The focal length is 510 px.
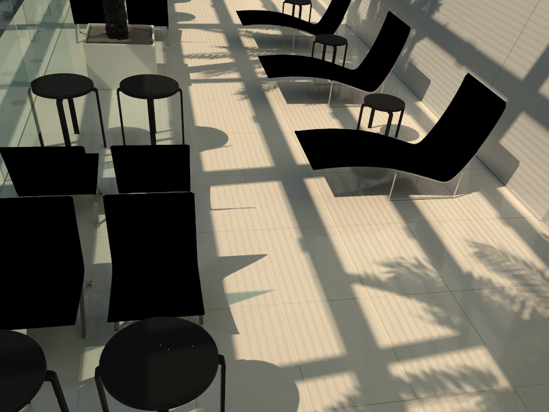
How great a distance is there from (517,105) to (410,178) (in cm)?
161

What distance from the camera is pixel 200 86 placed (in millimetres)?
8489

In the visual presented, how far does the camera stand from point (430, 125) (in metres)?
7.94

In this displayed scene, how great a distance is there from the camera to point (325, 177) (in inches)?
251

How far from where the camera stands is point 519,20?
697 centimetres

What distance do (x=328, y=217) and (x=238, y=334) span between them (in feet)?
6.66

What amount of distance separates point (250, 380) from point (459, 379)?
165 centimetres

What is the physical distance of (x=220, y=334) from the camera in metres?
4.05

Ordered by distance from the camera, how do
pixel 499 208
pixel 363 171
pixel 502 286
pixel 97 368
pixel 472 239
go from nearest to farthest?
pixel 97 368, pixel 502 286, pixel 472 239, pixel 499 208, pixel 363 171

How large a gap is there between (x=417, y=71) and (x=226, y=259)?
574 cm

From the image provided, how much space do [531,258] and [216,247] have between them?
328 cm

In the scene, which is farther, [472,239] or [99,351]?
[472,239]

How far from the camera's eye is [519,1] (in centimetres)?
703

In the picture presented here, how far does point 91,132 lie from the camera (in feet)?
22.6

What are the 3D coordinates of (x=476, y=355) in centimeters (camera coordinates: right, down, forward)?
(168, 123, 407)

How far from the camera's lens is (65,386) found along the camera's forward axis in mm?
3499

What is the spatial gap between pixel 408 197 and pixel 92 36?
17.4ft

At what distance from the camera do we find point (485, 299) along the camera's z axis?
468 centimetres

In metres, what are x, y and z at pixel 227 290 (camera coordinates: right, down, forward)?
(-0.43, 0.76, 4.50)

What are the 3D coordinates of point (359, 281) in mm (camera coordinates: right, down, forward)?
(801, 714, 4751)

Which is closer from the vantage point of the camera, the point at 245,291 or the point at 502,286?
the point at 245,291

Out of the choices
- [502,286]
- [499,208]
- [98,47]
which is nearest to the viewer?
[502,286]
